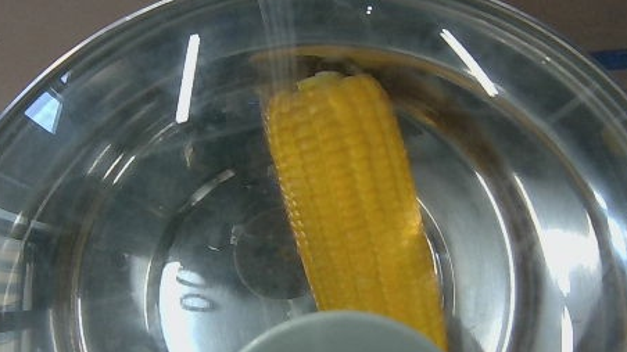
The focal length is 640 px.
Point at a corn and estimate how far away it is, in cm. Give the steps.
Location: (335, 135)
Edges: (295, 234), (417, 202)
Apparent size = √((417 − 295)² + (234 − 202)²) = 126 px
Real size ≈ 4.6 cm
Distance from the camera = focal length × real size ÷ apparent size = 640 × 4.6 ÷ 126 = 23.4 cm
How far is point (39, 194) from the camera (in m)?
0.194
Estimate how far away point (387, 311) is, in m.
0.231
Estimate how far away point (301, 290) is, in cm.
27.8
